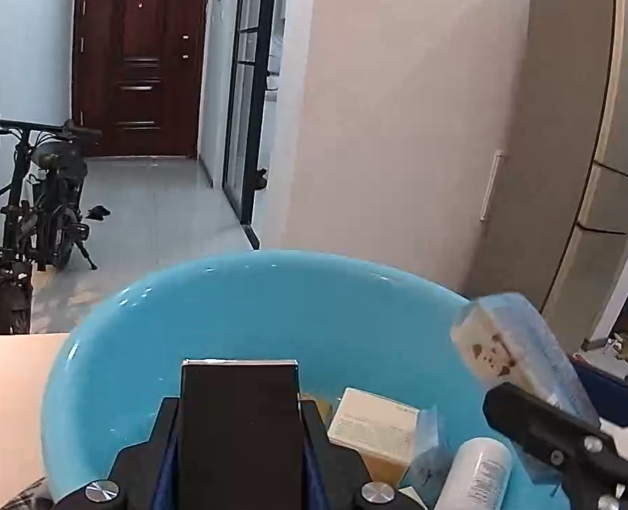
> which is nearer, point (x=102, y=293) or the white bottle
It looks like the white bottle is nearer.
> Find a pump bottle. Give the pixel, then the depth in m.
I can't see the pump bottle here.
